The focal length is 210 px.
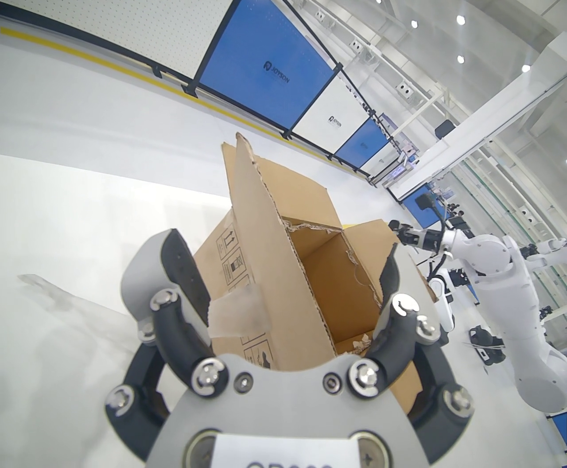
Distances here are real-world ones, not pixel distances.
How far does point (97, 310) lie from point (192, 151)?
1.564 m

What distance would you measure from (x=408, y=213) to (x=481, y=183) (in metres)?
2.290

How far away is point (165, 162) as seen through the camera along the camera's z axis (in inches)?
51.70

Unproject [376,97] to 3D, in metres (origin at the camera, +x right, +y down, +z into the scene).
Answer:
(2.237, -3.521, 5.344)

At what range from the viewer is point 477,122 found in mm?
4126

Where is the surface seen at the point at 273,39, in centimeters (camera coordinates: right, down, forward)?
(-16.7, -187.8, 195.9)

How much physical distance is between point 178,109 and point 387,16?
6292 millimetres

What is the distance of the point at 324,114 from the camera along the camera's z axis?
10.283 feet

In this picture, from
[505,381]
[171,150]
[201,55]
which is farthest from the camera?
[505,381]

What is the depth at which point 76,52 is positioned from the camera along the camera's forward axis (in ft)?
4.224

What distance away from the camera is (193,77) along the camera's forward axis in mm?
1935

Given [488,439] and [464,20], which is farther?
[464,20]

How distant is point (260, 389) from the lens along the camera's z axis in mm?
56

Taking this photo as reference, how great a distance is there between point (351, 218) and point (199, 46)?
2.545m

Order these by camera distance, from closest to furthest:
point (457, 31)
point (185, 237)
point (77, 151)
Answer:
point (185, 237)
point (77, 151)
point (457, 31)

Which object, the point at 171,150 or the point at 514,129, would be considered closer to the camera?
the point at 171,150

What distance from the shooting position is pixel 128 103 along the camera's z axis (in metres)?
1.379

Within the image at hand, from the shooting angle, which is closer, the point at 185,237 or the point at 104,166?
the point at 185,237

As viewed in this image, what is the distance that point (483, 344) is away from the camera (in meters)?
3.287

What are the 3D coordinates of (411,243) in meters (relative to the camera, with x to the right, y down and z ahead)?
(0.310, 0.025, 0.537)

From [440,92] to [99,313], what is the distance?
7044mm

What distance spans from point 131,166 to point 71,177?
3.293ft

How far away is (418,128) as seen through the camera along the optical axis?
17.832 ft
